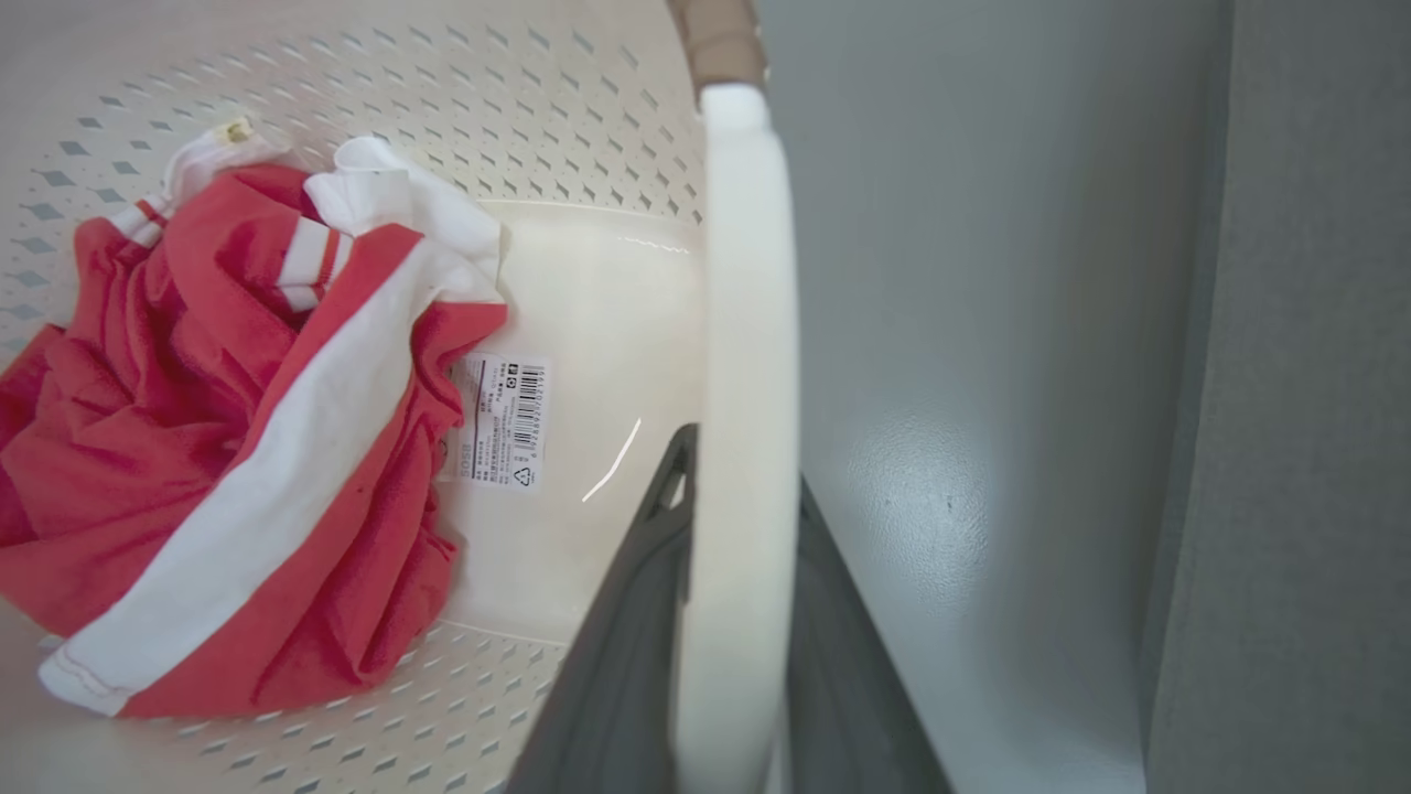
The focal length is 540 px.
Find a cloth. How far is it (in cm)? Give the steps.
Location: (227, 417)
Edge pixels: (176, 714), (290, 169)
Apparent span = √((290 - 176)² + (714 - 169)²) = 557 px
Real span ≈ 18.0 cm
Distance = focal length × real span / apparent span = 540 × 18.0 / 557 = 17.5 cm
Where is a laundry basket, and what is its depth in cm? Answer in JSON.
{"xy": [536, 95], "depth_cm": 16.1}
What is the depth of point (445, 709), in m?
0.18
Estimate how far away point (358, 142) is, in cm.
18.5
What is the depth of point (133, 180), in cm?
17.2
